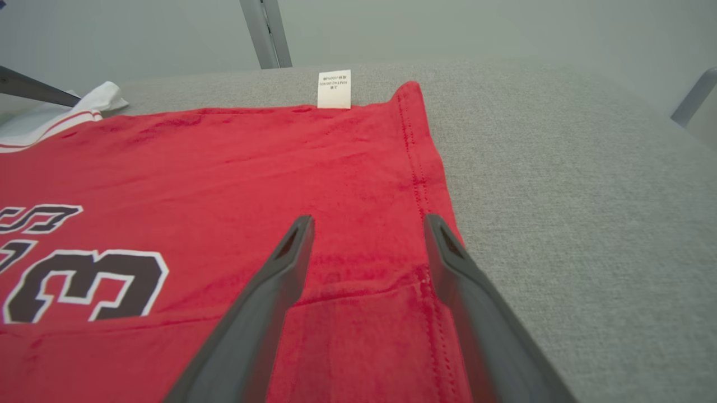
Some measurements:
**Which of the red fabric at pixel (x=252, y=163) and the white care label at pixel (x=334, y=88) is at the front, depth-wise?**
The red fabric

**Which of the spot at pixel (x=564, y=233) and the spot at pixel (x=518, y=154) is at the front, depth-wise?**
The spot at pixel (x=564, y=233)

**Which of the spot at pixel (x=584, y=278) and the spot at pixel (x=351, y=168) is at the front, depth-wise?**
The spot at pixel (x=584, y=278)

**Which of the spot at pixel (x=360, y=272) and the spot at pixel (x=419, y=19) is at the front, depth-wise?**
The spot at pixel (x=360, y=272)

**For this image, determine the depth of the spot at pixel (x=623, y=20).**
~51.6 centimetres

